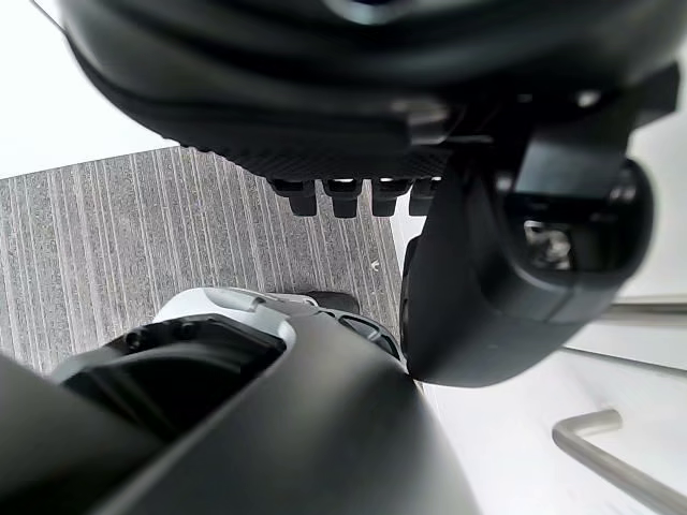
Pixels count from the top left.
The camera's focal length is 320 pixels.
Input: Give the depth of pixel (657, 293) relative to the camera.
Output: 5.3 in
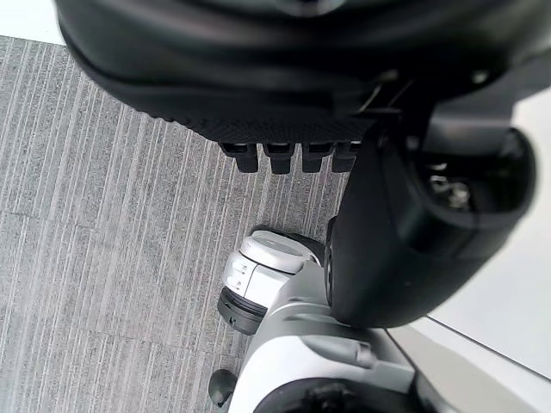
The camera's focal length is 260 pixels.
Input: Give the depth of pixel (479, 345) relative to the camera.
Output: 10.4 in
